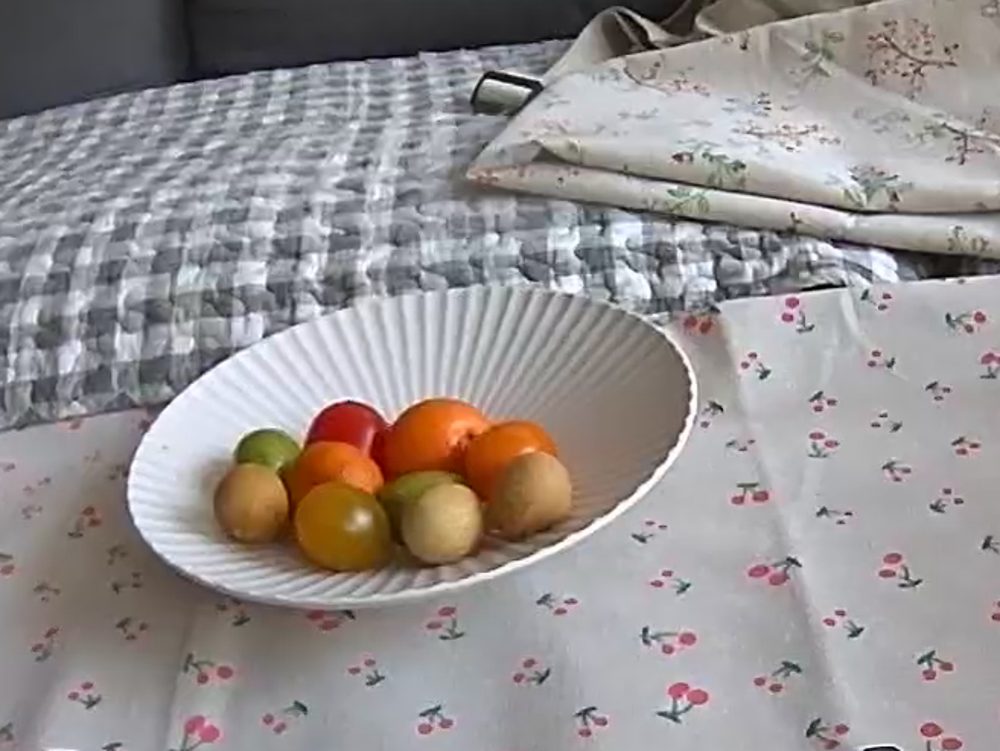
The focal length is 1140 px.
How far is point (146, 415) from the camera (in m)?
0.538
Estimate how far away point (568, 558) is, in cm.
40.2
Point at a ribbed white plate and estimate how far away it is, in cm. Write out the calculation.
Pixel: (570, 364)
Edge pixels: (139, 531), (683, 358)
Size in the image = sqrt((683 - 139)^2 + (531 - 358)^2) = 571 px
Physical size: about 21.2 cm
Distance from the camera = focal length * physical size / size in the image = 1140 * 21.2 / 571 = 42.3 cm
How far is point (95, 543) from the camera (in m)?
0.457
